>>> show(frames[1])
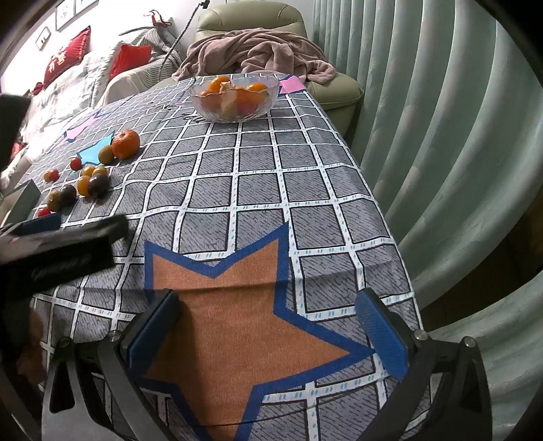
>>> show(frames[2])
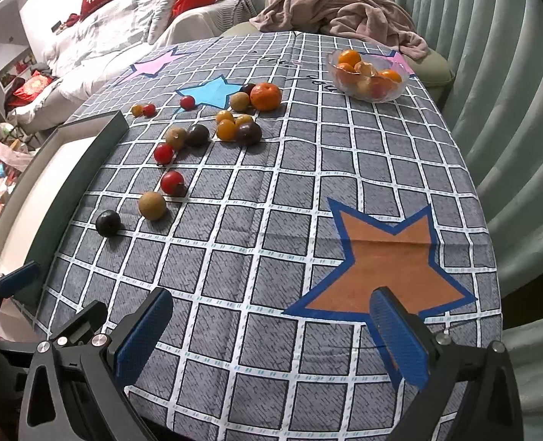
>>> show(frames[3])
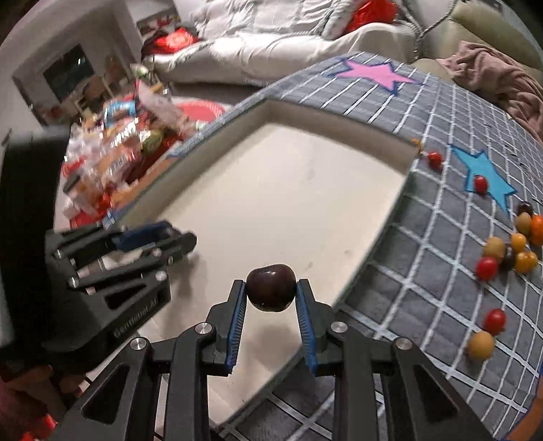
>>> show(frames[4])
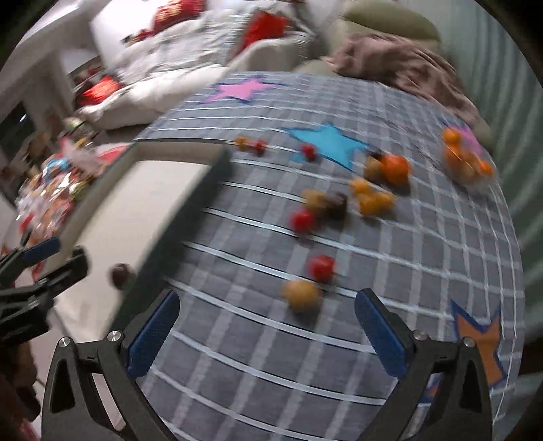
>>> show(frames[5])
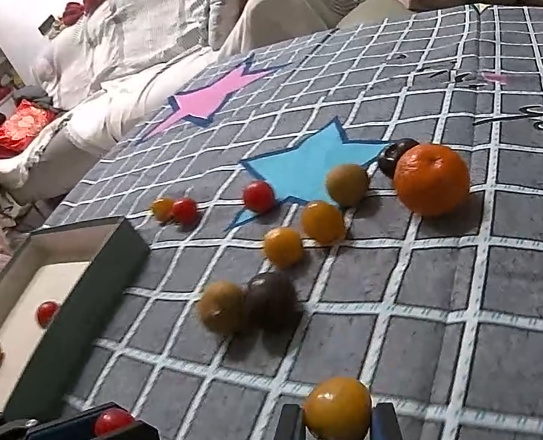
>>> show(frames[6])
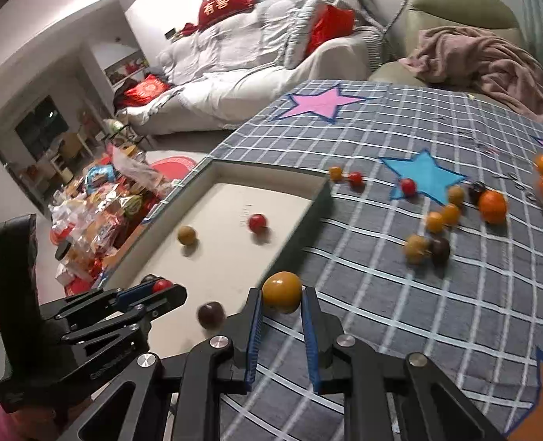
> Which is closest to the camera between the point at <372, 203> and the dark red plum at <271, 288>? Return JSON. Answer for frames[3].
{"estimate": "dark red plum at <271, 288>"}
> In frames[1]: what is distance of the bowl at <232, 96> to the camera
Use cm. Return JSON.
{"estimate_cm": 21.2}
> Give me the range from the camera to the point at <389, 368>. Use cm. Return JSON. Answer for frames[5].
{"estimate_cm": 14.9}
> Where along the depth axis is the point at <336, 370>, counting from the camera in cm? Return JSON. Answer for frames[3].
{"estimate_cm": 6.1}
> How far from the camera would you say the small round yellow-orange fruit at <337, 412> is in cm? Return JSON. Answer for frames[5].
{"estimate_cm": 10.1}
